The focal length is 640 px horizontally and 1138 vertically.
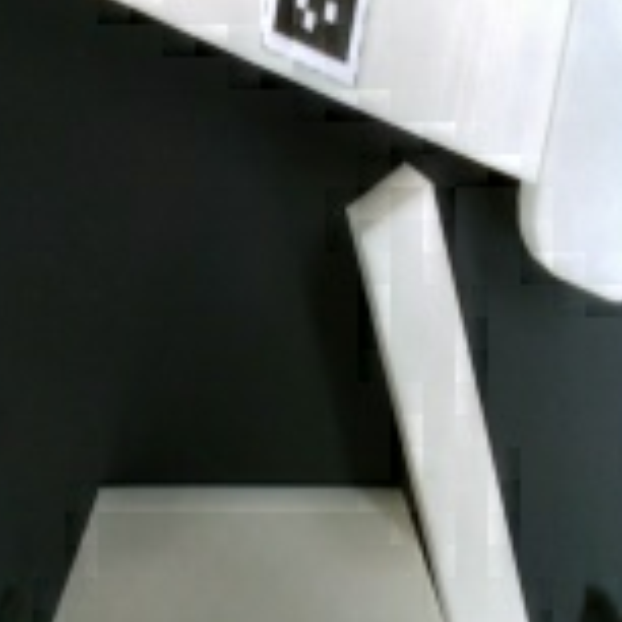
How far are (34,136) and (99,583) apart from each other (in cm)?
8.1

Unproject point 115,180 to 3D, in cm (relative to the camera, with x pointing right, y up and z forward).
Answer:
(-6.1, 2.3, 19.8)

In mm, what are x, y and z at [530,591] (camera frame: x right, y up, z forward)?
(75, -54, 226)

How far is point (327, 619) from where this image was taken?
16.7 centimetres

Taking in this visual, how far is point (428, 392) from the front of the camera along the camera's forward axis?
18.4 centimetres

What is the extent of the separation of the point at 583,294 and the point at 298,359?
92mm

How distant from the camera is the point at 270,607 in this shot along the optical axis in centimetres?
16.9

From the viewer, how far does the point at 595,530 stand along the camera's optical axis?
0.225 metres

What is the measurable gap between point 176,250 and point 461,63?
91 mm

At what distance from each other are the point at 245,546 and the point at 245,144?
0.069 metres

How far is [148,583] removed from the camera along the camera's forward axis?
0.572 ft

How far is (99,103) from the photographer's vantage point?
0.638 feet

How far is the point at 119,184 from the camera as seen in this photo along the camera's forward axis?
19.8 centimetres

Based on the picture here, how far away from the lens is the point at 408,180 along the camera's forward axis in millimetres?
182

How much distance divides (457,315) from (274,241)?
0.058m

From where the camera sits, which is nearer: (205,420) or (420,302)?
(420,302)

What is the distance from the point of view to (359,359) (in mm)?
212

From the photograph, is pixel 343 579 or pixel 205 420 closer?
pixel 343 579

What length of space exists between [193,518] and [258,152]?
0.068 m

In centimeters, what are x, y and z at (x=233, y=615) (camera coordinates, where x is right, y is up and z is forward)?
(-2.0, -4.5, 16.6)

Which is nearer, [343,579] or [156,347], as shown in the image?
[343,579]
